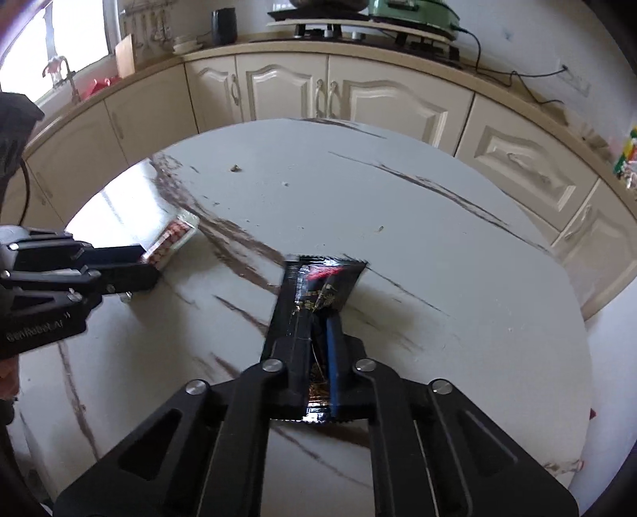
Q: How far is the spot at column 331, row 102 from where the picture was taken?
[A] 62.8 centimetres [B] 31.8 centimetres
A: A
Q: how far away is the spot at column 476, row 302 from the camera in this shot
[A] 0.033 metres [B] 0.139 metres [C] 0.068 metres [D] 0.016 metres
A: B
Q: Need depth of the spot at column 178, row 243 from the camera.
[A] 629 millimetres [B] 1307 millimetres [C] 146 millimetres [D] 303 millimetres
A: C
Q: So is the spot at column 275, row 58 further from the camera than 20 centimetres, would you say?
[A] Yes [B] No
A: A
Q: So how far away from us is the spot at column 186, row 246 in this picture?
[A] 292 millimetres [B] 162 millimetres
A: B
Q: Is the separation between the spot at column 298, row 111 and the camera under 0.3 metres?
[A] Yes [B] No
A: B
